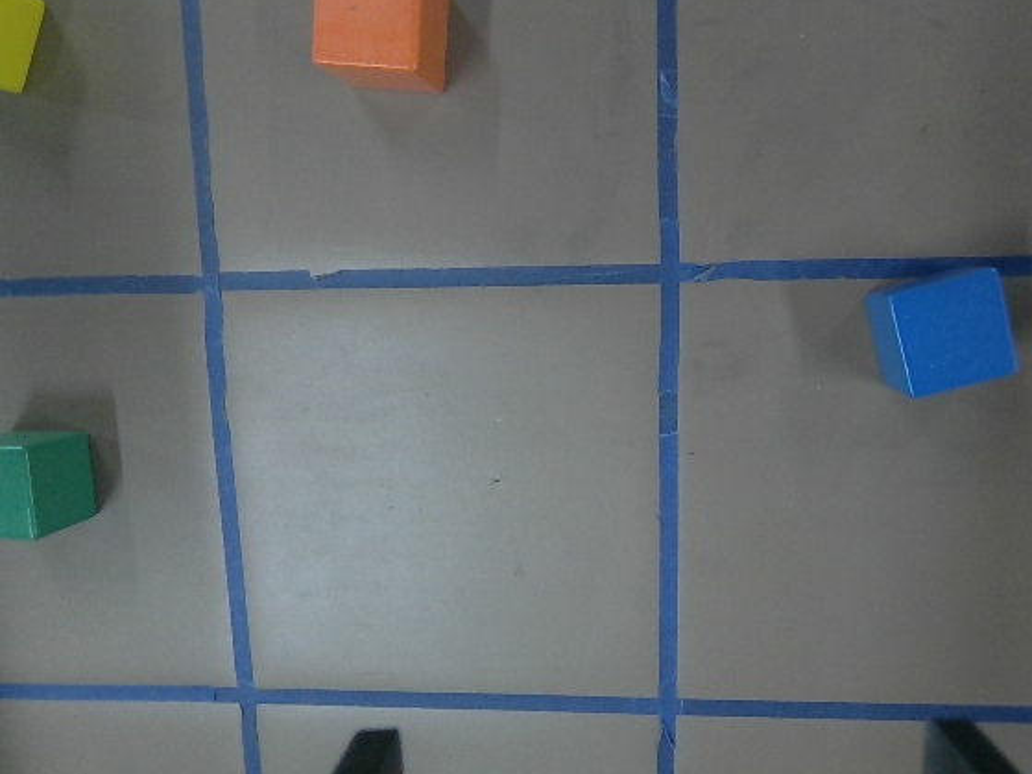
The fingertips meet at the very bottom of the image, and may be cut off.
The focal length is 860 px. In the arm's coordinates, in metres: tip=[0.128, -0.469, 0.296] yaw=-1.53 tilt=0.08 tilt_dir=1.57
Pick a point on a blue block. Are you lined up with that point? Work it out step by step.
Blue block: pixel (942, 327)
Going straight down, the gripper lands at: (666, 480)
Gap right in the picture: about 0.125 m
Gap up in the picture: about 0.078 m
Picture right, in the arm's axes = (cos(yaw), sin(yaw)) = (cos(-1.53), sin(-1.53)) = (0.041, -0.999)
Picture up, in the arm's axes = (-sin(yaw), cos(yaw)) = (0.999, 0.041)
Move = gap right * picture right + gap up * picture up = 0.125 * (0.041, -0.999) + 0.078 * (0.999, 0.041) = (0.083, -0.122) m
Target = tip + move = (0.128, -0.469) + (0.083, -0.122) = (0.211, -0.591) m
Length of the move = sqrt(0.083^2 + (-0.122)^2) = 0.148 m
Lined up (within 0.02 m)? 0.148 >= 0.02, so no
